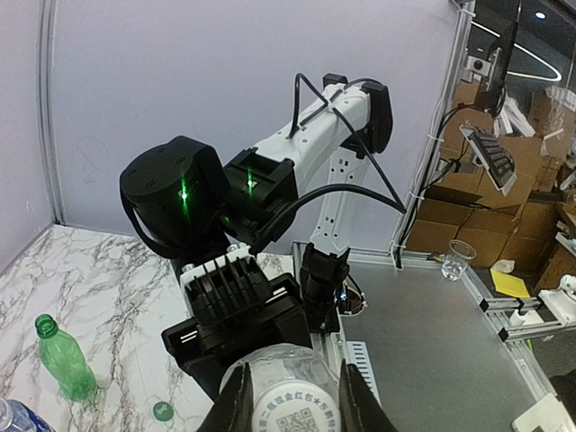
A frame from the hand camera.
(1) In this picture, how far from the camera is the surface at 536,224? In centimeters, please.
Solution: 215.0
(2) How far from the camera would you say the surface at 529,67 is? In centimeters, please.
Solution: 179.5
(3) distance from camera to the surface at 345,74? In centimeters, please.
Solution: 61.5
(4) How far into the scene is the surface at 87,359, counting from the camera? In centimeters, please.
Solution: 39.6
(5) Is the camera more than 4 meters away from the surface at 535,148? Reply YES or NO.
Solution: NO
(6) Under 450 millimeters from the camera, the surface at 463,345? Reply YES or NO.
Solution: NO
